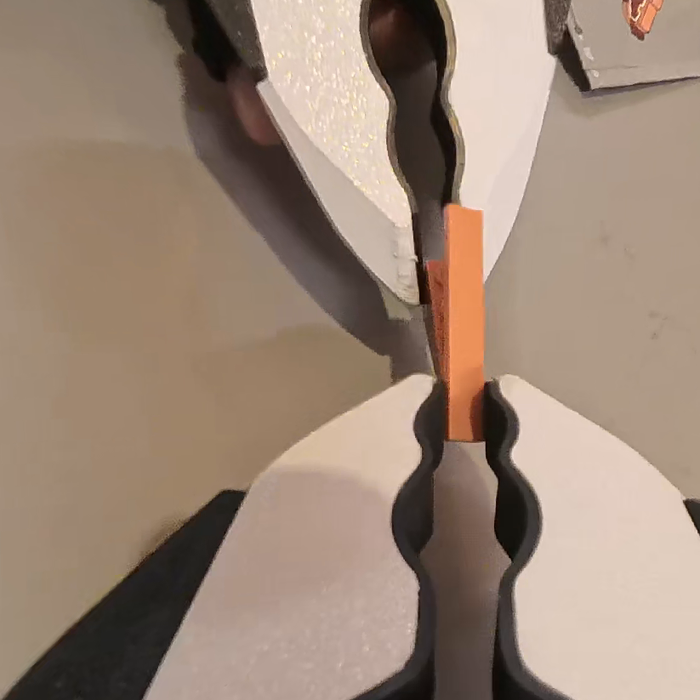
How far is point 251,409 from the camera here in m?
0.19

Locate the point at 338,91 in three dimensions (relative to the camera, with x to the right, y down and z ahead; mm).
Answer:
(0, -52, 153)

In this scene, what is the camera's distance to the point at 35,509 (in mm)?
180

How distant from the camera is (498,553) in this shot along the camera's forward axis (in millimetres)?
172

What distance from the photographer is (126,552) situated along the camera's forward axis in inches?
6.86

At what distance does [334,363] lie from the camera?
0.656 feet

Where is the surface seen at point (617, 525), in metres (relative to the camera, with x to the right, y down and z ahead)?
(0.036, 0.023, 0.084)

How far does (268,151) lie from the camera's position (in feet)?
0.78

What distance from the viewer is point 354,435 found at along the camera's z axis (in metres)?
0.11

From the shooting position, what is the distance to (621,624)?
6.9 centimetres

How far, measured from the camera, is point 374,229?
156mm

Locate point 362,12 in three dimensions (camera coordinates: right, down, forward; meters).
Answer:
(0.005, -0.068, 0.153)
